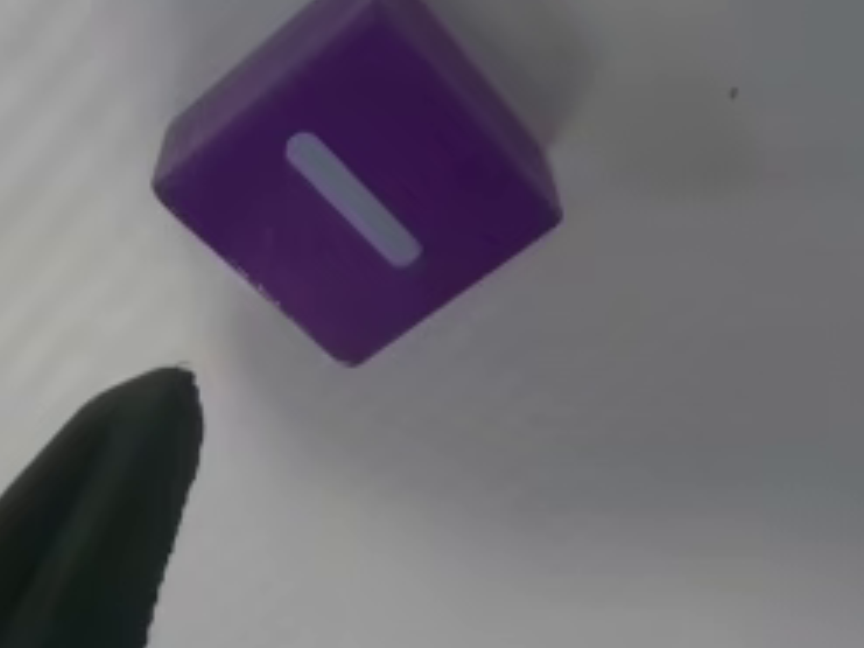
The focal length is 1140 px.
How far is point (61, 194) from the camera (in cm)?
12.3
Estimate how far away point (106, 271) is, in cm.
13.0
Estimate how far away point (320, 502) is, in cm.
15.7
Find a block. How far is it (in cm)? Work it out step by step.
Position in the image: (355, 173)
Opposite edges: (255, 54), (450, 298)
Apparent span = √((450 − 255)² + (298 − 54)²) = 312 px
True span ≈ 3.1 cm
Depth = focal length × true span ÷ apparent span = 1140 × 3.1 ÷ 312 = 11.3 cm
